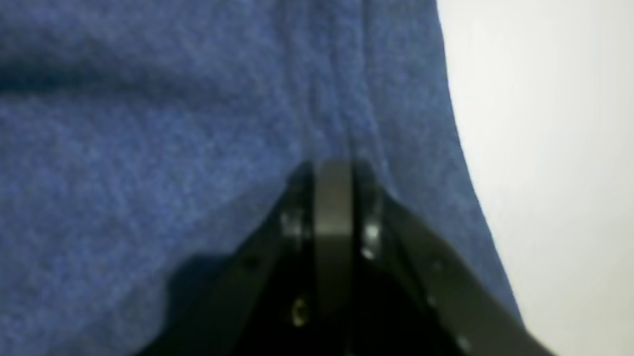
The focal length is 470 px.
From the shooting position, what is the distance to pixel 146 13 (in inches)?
4.63

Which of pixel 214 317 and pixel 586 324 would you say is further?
pixel 586 324

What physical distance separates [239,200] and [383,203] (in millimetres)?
36

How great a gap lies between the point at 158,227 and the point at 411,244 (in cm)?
5.9

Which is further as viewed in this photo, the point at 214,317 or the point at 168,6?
the point at 168,6

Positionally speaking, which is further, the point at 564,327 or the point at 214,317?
the point at 564,327

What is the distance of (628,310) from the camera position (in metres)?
0.14

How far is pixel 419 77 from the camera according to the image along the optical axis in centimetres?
12.5

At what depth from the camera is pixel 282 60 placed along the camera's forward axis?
122 millimetres

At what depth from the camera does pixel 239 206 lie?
0.12 m

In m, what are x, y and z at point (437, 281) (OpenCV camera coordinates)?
(0.020, 0.018, 0.076)

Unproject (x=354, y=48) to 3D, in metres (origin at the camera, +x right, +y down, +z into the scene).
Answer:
(0.010, -0.033, 0.124)

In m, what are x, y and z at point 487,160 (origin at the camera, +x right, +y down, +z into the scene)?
(0.049, -0.005, 0.130)

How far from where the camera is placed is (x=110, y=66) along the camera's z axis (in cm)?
11.1

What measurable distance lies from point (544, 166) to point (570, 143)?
12 millimetres

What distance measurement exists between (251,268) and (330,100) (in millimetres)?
55

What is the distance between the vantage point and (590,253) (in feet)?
0.44

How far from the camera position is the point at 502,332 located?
0.06 metres

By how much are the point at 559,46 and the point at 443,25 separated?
0.04m

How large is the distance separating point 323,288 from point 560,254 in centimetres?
8.2

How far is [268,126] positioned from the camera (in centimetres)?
11.7
